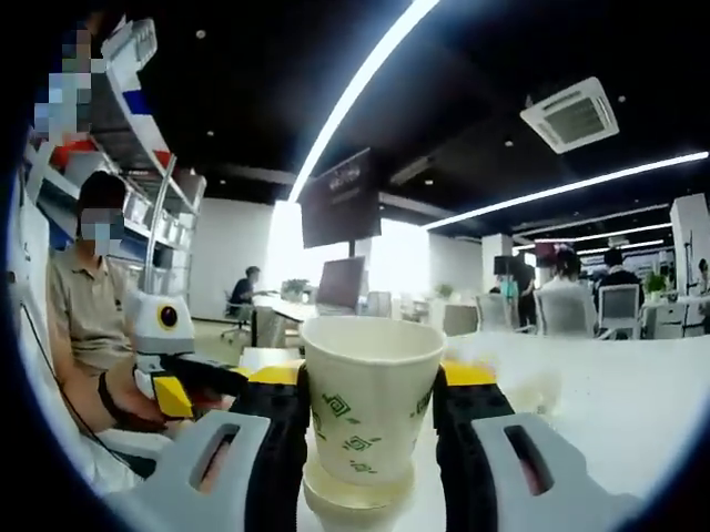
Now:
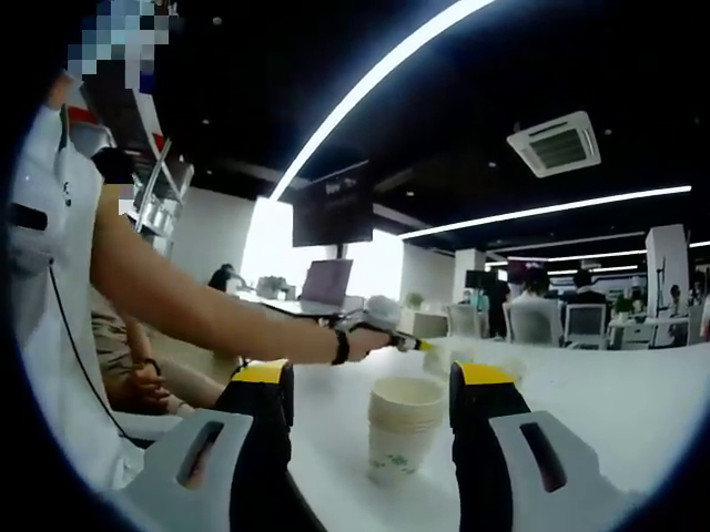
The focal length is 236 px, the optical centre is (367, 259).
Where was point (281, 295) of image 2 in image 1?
[304, 297]
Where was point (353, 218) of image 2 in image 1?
[364, 213]
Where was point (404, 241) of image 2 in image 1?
[429, 231]
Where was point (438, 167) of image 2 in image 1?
[454, 152]
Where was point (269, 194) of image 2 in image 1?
[286, 197]
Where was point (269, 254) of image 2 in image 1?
[290, 257]
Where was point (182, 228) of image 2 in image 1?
[200, 240]
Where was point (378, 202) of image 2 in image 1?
[399, 194]
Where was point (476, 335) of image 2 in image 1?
[506, 325]
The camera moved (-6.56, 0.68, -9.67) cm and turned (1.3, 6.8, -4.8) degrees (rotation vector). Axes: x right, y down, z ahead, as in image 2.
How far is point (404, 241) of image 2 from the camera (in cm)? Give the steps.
In image 1: (429, 231)
Lens distortion: small
With the camera's turn undone = (429, 231) rotated by (-1.3, -6.8, 4.8) degrees = (402, 241)
Shift in x = 402 - 404 = -2 px, too small to triangulate
Depth ≈ 626.3 cm
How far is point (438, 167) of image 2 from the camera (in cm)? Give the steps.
In image 1: (454, 152)
Lens distortion: too large to triangulate
Depth ≈ 319.9 cm
